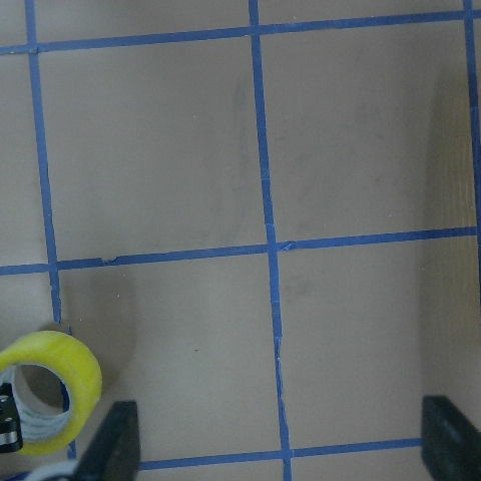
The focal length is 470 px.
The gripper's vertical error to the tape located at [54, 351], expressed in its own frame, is 8.2 cm down.
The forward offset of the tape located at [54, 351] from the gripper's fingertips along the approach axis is 29.2 cm.
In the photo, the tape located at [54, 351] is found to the left of the gripper.
